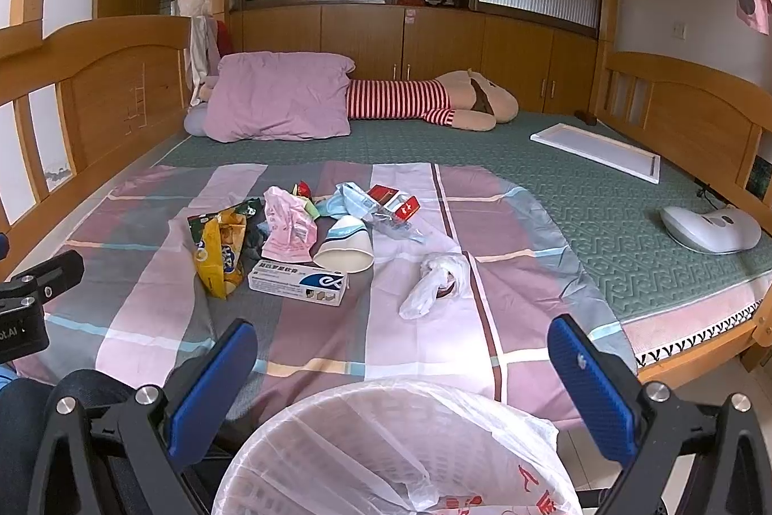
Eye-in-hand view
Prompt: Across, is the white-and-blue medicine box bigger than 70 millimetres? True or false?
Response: False

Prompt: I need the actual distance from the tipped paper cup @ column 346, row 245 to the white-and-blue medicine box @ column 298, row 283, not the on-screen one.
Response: approx 94 millimetres

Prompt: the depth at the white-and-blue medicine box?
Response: Roughly 446 millimetres.

